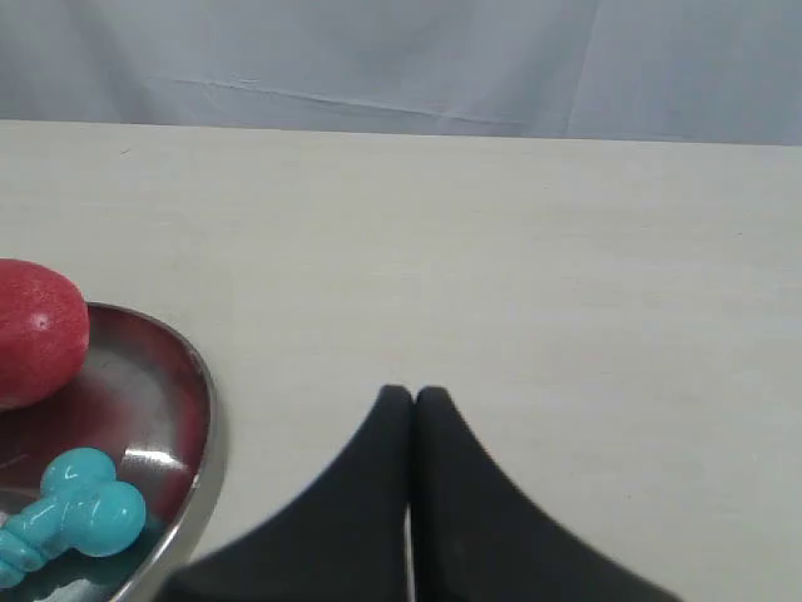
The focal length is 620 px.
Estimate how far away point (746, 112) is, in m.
0.981
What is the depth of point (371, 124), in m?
1.052
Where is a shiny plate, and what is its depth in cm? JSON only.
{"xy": [191, 389], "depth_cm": 35.3}
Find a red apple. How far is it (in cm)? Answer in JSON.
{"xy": [38, 332], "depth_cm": 32.4}
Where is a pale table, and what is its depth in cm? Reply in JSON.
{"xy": [538, 250], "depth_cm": 48.4}
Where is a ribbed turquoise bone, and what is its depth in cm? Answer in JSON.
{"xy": [75, 517], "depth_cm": 27.2}
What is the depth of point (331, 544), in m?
0.064
